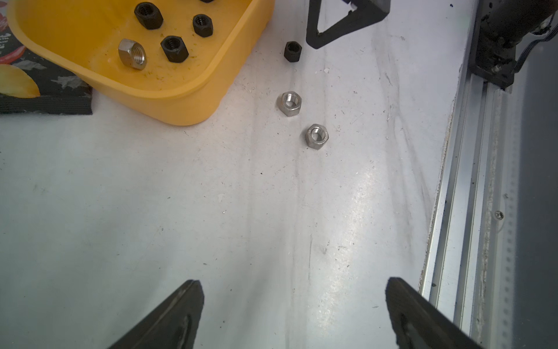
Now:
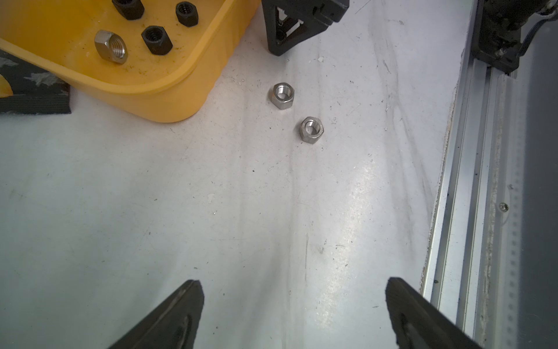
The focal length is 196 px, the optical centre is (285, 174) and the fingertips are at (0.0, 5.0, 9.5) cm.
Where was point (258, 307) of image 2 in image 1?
[263, 303]
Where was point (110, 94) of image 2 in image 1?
[130, 97]
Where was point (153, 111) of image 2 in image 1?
[168, 114]
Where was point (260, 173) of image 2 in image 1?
[268, 175]
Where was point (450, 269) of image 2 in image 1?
[447, 273]
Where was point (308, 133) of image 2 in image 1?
[313, 140]
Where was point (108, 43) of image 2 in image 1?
[130, 51]
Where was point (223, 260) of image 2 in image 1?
[231, 257]
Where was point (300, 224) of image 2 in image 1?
[304, 225]
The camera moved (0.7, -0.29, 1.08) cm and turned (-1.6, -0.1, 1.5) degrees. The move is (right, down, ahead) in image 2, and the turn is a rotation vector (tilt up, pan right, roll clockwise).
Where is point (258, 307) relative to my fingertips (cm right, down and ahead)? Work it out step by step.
In image 1: (263, 303)
Lens distortion: small
Without the rotation = (263, 303) rotated by (1.6, 0.1, -1.5) degrees = (267, 296)
Parallax in y = 296 - 307 = -11 px
Pixels from centre = 296 - 174 = 122 px
Depth = (focal length * move down - pixels from centre * move ahead) / parallax = (196 * (-0.29) - 122 * 1.08) / (-11) = (-56.84 - 131.76) / (-11) = -188.6 / (-11) = 17.1 cm
Right of the camera ~ -2.5 cm
Down from the camera ~ 10.8 cm
Offset = (right, down, depth) - fingertips = (-2.5, 10.8, 17.1) - (0.0, 5.0, 9.5) = (-2.5, 5.8, 7.6) cm
Between the fingers? no
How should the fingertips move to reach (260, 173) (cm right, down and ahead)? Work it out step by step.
In image 1: (268, 175)
Lens distortion: small
Without the rotation = (268, 175) rotated by (1.6, 0.1, -1.5) degrees = (268, 170)
Parallax in x = 268 - 260 = 8 px, too small to triangulate
Depth by eye ~ 19.8 cm
Right of the camera = (x - centre x) * depth / focal length = (260 - 285) * 19.8 / 196 = -2.5 cm
Down from the camera = (y - centre y) * depth / focal length = (173 - 174) * 19.8 / 196 = -0.1 cm
Offset = (right, down, depth) - fingertips = (-2.5, -0.1, 19.8) - (0.0, 5.0, 9.5) = (-2.5, -5.1, 10.3) cm
Between the fingers? no
